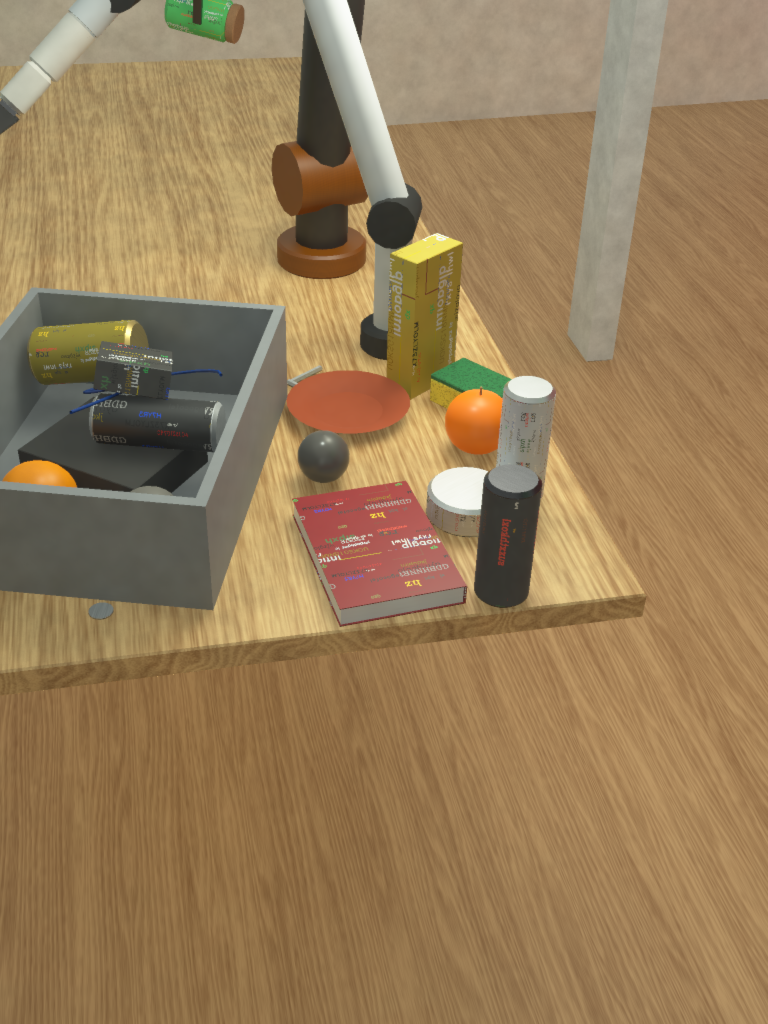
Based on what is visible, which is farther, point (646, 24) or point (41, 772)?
point (646, 24)

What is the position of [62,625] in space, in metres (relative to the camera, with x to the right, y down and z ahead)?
(-0.296, 0.104, 1.106)

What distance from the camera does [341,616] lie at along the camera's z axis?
1110 millimetres

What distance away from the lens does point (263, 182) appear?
79.59 inches

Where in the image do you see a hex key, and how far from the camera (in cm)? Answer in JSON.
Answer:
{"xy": [304, 376], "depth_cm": 148.2}

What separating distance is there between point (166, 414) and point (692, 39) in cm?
379.4

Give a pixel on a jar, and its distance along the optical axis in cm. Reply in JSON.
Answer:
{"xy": [214, 19], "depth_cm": 186.6}

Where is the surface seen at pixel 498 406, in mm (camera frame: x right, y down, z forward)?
(126, -116, 1322)

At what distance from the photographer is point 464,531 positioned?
4.012ft

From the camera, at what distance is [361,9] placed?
151.6 centimetres

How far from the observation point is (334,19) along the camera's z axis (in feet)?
4.306

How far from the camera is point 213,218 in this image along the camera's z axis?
189.1 centimetres

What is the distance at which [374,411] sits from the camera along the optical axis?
142.1 centimetres

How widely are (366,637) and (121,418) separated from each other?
1.156 feet

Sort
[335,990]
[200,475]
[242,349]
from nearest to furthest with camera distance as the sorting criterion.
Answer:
1. [200,475]
2. [242,349]
3. [335,990]

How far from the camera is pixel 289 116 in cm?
230.5

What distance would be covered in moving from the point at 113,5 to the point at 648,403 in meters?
1.613

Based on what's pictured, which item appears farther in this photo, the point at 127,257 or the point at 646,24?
the point at 646,24

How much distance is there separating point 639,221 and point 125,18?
1.738 m
